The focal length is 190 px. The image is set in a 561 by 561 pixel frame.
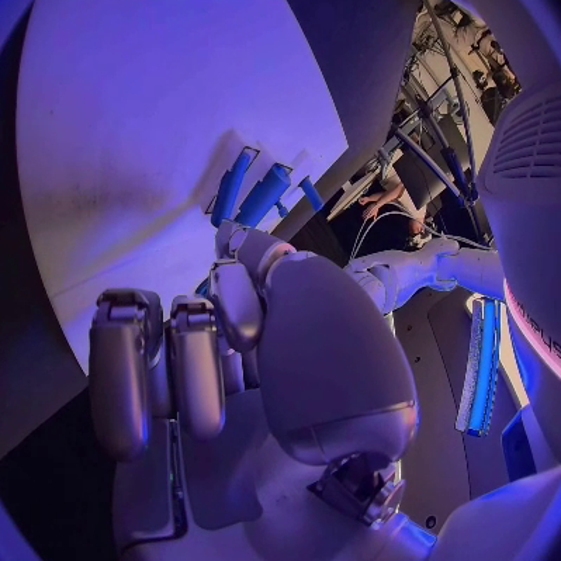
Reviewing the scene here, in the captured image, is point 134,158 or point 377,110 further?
point 377,110

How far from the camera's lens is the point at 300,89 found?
0.370 ft

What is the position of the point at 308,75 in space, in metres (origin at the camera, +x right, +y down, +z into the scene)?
(0.021, -0.118, 0.105)

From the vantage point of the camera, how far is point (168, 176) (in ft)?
0.309

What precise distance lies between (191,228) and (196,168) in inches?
2.51

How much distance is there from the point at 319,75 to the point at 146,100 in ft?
0.410

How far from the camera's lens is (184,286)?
0.262 m

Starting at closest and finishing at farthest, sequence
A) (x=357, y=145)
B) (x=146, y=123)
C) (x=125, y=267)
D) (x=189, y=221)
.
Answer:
(x=146, y=123), (x=125, y=267), (x=189, y=221), (x=357, y=145)

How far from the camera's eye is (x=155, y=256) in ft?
0.480

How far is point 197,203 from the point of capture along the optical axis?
13.9 cm

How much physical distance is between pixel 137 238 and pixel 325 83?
0.588 feet

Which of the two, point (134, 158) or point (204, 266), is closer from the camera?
point (134, 158)

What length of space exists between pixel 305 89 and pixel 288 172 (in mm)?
64

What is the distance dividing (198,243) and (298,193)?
18.6 cm

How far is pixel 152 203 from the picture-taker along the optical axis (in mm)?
100

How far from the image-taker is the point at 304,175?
0.255 metres

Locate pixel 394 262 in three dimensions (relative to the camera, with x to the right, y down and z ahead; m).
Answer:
(0.261, -0.032, 0.389)

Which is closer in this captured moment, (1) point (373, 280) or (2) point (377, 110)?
(2) point (377, 110)

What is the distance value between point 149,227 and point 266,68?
113 millimetres

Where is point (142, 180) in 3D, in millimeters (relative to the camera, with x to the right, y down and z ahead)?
(-75, -44, 81)

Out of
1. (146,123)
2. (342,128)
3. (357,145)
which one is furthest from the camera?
(357,145)

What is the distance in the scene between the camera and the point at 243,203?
161 mm

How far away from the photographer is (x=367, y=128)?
30.1 centimetres
